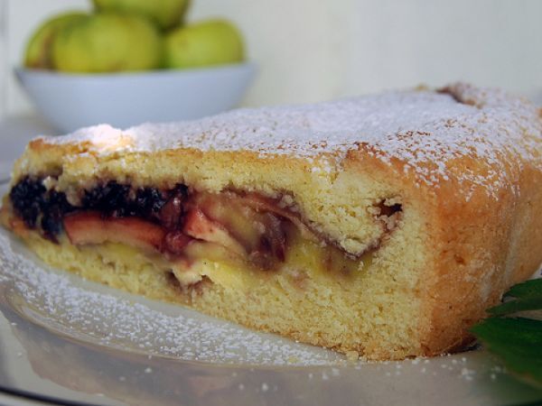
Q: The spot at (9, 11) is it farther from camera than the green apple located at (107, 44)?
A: Yes.
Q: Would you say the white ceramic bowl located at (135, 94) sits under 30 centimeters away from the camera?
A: No.
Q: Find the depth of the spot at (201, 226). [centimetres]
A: 46.8
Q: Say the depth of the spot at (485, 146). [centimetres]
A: 44.2
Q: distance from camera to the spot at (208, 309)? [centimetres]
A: 47.3
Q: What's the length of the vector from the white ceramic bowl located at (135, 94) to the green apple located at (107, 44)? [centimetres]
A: 3.8
